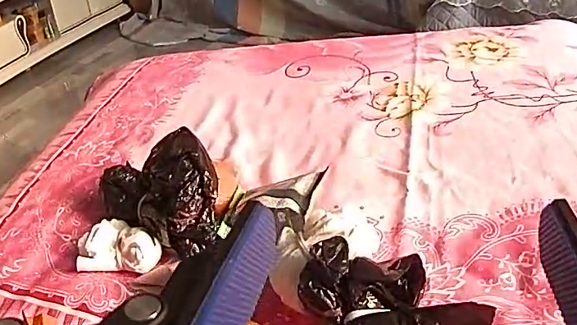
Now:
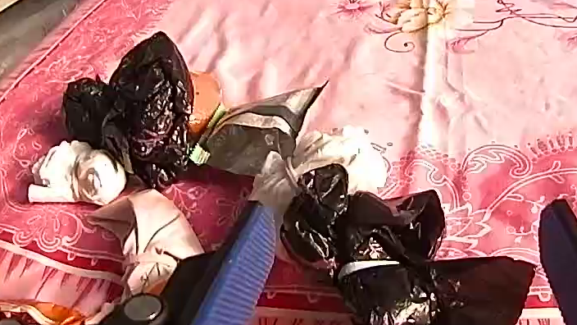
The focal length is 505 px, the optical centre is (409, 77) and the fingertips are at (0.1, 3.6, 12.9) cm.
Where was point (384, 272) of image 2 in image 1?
[379, 317]
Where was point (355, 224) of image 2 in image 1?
[355, 282]
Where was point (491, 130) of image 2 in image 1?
[465, 202]
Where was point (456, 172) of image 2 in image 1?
[436, 238]
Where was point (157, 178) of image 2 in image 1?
[190, 250]
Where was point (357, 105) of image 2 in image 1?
[353, 185]
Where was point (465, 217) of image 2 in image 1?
[445, 274]
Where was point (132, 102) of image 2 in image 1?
[166, 188]
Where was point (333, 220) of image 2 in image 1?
[338, 279]
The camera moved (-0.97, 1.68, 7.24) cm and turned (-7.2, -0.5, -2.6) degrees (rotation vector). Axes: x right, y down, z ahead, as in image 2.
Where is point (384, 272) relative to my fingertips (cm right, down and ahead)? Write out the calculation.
Same point in image 1: (379, 317)
Lens distortion: too large to triangulate
Estimated depth ≈ 21.7 cm
Right of the camera ≈ -1.1 cm
Down from the camera ≈ 8.8 cm
Offset = (right, down, depth) − fingertips = (-1.1, 8.8, 21.7) − (0.1, 3.6, 12.9) = (-1.2, 5.2, 8.8) cm
Between the fingers? no
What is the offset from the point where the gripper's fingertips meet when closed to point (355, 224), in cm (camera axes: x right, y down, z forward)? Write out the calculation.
Same point in image 1: (355, 282)
Lens distortion: too large to triangulate
Estimated depth ≈ 23.3 cm
Right of the camera ≈ -2.6 cm
Down from the camera ≈ 7.0 cm
Offset = (right, down, depth) − fingertips = (-2.6, 7.0, 23.3) − (0.1, 3.6, 12.9) = (-2.7, 3.4, 10.4) cm
Between the fingers? no
